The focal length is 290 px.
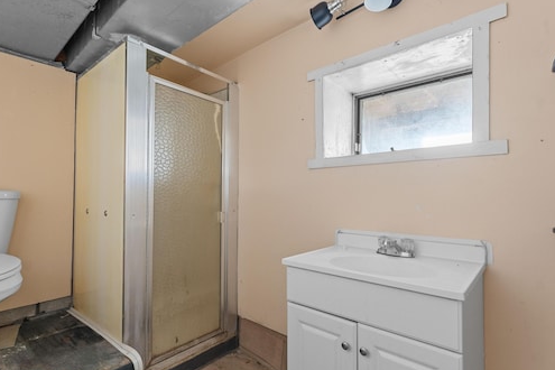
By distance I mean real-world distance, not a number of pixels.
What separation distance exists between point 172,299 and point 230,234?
1.86ft

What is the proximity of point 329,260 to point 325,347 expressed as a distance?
1.12ft

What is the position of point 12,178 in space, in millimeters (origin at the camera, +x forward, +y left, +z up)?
(1863, 1719, 38)

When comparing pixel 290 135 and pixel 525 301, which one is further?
pixel 290 135

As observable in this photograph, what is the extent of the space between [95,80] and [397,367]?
2253 millimetres

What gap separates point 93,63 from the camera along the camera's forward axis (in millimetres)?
1961

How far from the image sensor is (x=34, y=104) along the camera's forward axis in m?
1.96

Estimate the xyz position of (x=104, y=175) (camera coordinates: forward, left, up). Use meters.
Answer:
(1.76, 1.06, 0.06)

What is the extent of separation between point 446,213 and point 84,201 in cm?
216

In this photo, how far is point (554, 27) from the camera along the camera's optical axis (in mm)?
1091

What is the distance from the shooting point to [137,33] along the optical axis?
5.38 feet

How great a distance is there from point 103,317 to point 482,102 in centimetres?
224

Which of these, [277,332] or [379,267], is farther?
[277,332]

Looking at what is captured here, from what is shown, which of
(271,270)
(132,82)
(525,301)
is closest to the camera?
(525,301)

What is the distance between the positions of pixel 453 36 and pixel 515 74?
30 centimetres

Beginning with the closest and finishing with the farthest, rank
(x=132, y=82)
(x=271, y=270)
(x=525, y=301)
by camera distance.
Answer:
1. (x=525, y=301)
2. (x=132, y=82)
3. (x=271, y=270)

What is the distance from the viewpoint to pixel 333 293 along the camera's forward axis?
114cm

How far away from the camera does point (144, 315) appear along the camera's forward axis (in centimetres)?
161

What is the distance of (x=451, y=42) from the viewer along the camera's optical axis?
1338 mm

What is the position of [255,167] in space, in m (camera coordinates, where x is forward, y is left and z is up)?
(2.04, 0.16, 0.12)

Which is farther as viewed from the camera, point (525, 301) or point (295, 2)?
point (295, 2)

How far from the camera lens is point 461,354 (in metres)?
0.88

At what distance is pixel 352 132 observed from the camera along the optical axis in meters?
1.86
